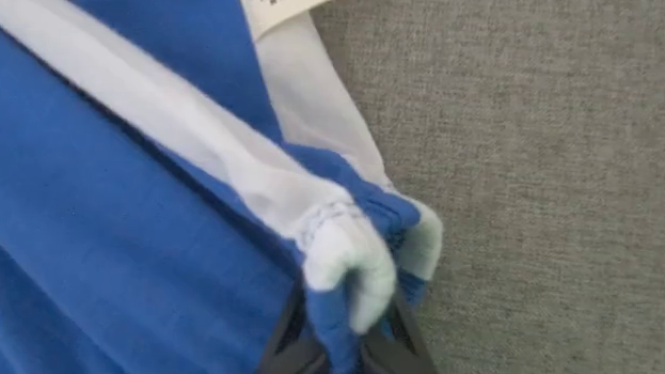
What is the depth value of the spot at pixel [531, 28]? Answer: around 0.145 metres
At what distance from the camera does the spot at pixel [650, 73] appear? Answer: around 0.137 metres
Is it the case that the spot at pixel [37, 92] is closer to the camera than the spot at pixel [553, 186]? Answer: yes
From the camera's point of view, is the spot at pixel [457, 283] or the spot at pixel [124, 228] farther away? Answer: the spot at pixel [457, 283]
